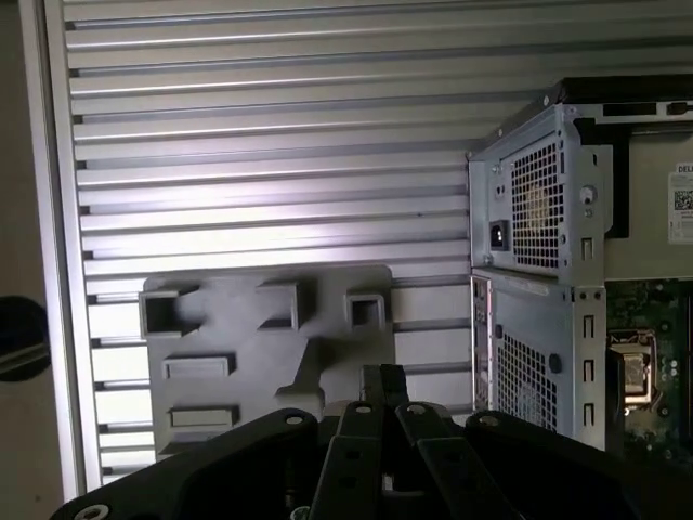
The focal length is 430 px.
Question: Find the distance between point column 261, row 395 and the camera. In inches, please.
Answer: 14.8

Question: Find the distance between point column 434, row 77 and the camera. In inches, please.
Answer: 14.5

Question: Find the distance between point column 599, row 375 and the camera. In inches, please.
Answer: 8.3

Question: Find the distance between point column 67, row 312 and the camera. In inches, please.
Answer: 15.2

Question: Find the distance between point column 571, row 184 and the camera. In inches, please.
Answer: 8.1

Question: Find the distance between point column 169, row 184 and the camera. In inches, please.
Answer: 14.8

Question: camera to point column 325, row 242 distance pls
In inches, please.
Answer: 14.9

